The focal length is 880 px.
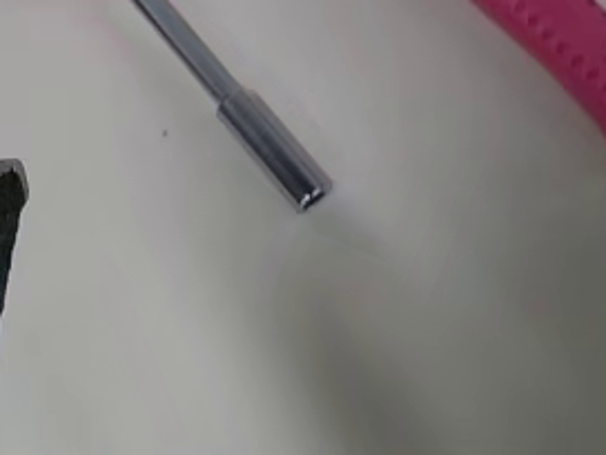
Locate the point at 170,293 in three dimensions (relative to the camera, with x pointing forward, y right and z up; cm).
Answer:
(20.1, -3.0, -1.4)

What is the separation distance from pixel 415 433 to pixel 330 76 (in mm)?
84

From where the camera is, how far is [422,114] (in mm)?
208

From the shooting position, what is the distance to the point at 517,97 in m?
0.21

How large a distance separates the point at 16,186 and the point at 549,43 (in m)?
0.14

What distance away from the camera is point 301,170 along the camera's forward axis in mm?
204

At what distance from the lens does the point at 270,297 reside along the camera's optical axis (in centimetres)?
19.9

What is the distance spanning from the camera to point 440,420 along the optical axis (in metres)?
0.19

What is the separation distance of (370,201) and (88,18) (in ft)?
0.30

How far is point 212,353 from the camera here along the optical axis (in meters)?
0.20

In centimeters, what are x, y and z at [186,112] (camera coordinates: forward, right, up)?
(21.5, -2.9, 2.8)

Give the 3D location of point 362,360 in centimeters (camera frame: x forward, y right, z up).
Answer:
(19.2, 1.2, -2.7)

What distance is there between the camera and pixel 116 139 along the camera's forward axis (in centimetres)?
21.6

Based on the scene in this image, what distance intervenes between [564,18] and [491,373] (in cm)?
7.9

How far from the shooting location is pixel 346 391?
191mm

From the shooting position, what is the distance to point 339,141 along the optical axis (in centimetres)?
20.8
